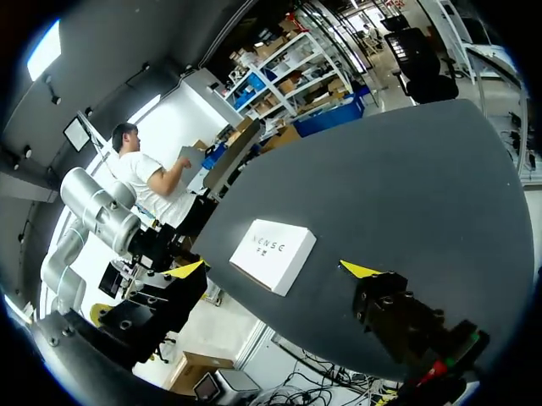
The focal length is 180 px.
The depth at pixel (223,92) is 3.32 m.
The depth at pixel (398,120) is 0.40 m.
The depth at pixel (199,89) is 3.16 m.
The depth at pixel (205,108) is 3.43 m.
The depth at pixel (234,193) is 0.91 m.
The depth at pixel (148,132) is 2.77 m.
